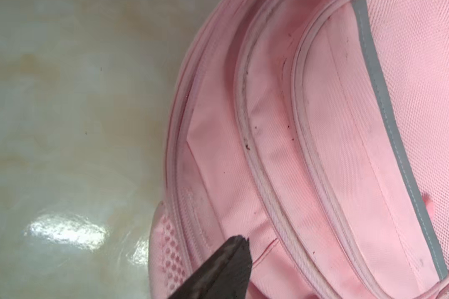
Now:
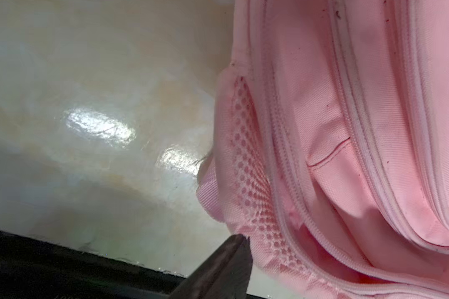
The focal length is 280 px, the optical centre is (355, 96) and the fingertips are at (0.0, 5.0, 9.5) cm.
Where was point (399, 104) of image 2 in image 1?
[315, 202]
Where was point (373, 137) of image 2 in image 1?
[294, 235]
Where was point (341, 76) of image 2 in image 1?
[259, 190]
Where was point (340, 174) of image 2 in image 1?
[273, 271]
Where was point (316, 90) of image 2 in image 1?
[243, 203]
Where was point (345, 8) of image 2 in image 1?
[253, 141]
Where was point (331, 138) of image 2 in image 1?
[261, 240]
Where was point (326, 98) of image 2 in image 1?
[253, 207]
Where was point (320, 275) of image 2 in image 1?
out of view
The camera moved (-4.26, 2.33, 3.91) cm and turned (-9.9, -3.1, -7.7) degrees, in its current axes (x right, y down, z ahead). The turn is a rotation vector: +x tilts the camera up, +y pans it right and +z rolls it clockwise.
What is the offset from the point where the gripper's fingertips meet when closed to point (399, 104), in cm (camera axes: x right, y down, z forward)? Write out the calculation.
Same point in image 1: (315, 202)
Lens distortion: small
Without the rotation = (315, 202) rotated by (9.9, 3.1, 7.7) degrees = (322, 144)
Parallax in x = 322 - 399 = -77 px
Pixels from centre = 322 - 355 = -33 px
Depth = (focal length × move right - pixels from centre × move ahead) / parallax = (280 × (-4.26) - (-33) × 3.91) / (-77) = (-1192.8 - (-129.03)) / (-77) = -1063.77 / (-77) = 13.8 cm
Right of the camera = (x - centre x) × depth / focal length = (399 - 355) × 13.8 / 280 = 2.2 cm
Down from the camera = (y - centre y) × depth / focal length = (104 - 96) × 13.8 / 280 = 0.4 cm
From the fingertips = (right, down, depth) - fingertips = (2.2, 0.4, 13.8) - (0.0, 5.0, 9.5) = (2.2, -4.6, 4.3) cm
Between the fingers? no
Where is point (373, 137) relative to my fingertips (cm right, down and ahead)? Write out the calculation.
Same point in image 1: (294, 235)
Lens distortion: small
Without the rotation = (294, 235) rotated by (9.9, 3.1, 7.7) degrees = (299, 170)
Parallax in x = 299 - 373 = -74 px
Pixels from centre = 299 - 355 = -56 px
Depth = (focal length × move right - pixels from centre × move ahead) / parallax = (280 × (-4.26) - (-56) × 3.91) / (-74) = (-1192.8 - (-218.96)) / (-74) = -973.84 / (-74) = 13.2 cm
Right of the camera = (x - centre x) × depth / focal length = (373 - 355) × 13.2 / 280 = 0.8 cm
Down from the camera = (y - centre y) × depth / focal length = (137 - 96) × 13.2 / 280 = 1.9 cm
From the fingertips = (right, down, depth) - fingertips = (0.8, 1.9, 13.2) - (0.0, 5.0, 9.5) = (0.8, -3.1, 3.7) cm
Between the fingers? no
